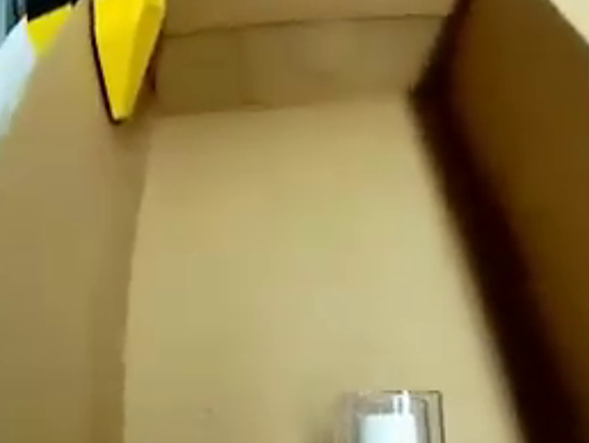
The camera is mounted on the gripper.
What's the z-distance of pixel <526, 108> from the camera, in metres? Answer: 0.151 m.
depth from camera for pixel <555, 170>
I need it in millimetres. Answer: 135 mm.
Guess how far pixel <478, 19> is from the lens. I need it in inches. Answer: 7.1 in.
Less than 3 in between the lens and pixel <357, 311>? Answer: No.
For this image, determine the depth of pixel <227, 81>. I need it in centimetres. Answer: 21.5 cm.
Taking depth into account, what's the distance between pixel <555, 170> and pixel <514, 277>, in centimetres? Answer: 4.7 cm.
